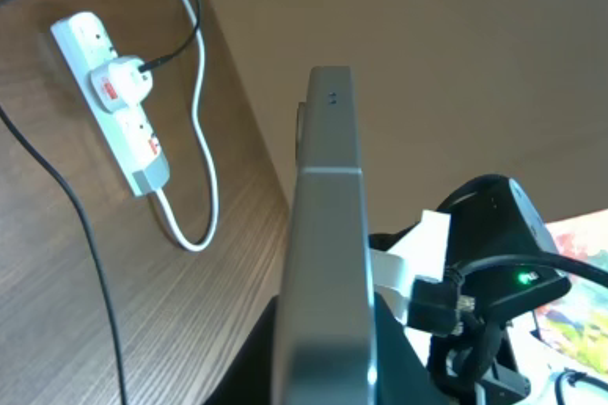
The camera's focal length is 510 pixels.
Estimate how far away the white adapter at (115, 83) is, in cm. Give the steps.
Physical size ≈ 20.3 cm
Edge pixels: (80, 12), (165, 182)
Size in pixels = sqrt((165 - 80)^2 + (182 - 12)^2) = 190 px
Depth = focal length * physical size / size in pixels = 510 * 20.3 / 190 = 54.5 cm
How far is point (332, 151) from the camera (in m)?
0.10
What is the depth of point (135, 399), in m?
0.48
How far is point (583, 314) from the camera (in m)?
2.36
